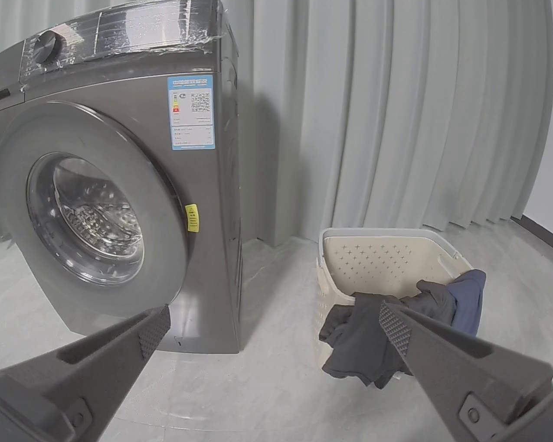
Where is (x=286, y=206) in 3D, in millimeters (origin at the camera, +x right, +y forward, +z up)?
(45, 1020, 63)

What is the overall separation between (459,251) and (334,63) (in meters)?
1.178

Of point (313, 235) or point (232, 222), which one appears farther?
point (313, 235)

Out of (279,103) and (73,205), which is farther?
(279,103)

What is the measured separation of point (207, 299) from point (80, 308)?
15.69 inches

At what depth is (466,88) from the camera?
0.827 m

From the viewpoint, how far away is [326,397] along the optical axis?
0.519 metres

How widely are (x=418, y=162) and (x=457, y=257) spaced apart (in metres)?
0.694

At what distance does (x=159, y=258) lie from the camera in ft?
1.215

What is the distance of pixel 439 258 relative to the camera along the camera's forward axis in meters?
0.570

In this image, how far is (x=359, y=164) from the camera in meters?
0.957

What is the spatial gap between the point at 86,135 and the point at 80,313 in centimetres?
54.9

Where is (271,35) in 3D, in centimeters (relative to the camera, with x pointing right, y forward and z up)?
(-1.3, 65.8, 66.8)

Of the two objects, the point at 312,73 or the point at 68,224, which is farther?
the point at 312,73

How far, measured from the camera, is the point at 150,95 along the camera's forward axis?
10.53 inches

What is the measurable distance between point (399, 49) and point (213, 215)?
40.75 inches

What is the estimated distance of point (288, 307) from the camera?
0.798 m

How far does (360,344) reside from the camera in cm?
38.6

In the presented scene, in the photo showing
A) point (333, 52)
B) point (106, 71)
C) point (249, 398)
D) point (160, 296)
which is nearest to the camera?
point (106, 71)

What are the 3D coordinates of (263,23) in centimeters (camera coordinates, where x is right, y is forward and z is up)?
(-4.3, 64.8, 72.7)

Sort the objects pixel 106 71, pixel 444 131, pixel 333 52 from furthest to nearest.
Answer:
pixel 444 131
pixel 333 52
pixel 106 71

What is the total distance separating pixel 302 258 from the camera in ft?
3.428

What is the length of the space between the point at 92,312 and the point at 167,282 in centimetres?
35.4
